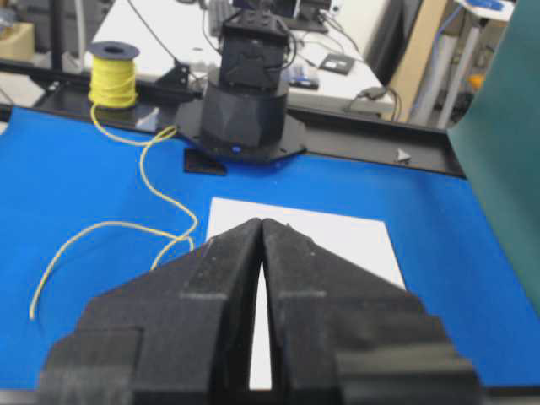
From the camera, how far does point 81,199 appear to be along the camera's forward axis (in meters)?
0.640

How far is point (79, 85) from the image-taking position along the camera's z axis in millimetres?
936

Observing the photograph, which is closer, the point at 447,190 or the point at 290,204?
the point at 290,204

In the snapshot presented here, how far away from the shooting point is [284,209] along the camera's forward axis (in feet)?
2.288

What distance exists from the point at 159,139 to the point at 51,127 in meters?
0.152

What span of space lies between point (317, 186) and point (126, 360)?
27.87 inches

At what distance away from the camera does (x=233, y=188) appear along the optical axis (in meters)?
0.722

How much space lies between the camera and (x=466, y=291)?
0.614 meters

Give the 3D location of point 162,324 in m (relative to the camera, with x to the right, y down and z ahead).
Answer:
(-0.014, 0.016, 0.075)

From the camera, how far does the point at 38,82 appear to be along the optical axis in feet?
3.018

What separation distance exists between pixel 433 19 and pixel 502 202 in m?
1.827

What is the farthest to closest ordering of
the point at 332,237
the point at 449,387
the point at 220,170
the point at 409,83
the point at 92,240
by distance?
the point at 409,83, the point at 220,170, the point at 332,237, the point at 92,240, the point at 449,387

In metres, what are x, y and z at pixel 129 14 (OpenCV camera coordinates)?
(-0.353, -0.504, 1.411)

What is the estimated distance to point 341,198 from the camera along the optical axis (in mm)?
749

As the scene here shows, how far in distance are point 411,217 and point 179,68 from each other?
0.475m

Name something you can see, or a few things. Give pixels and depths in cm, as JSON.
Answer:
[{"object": "yellow spool", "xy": [112, 70], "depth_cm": 83.6}]

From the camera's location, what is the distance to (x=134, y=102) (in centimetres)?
89.4

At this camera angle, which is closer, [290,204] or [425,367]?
[425,367]
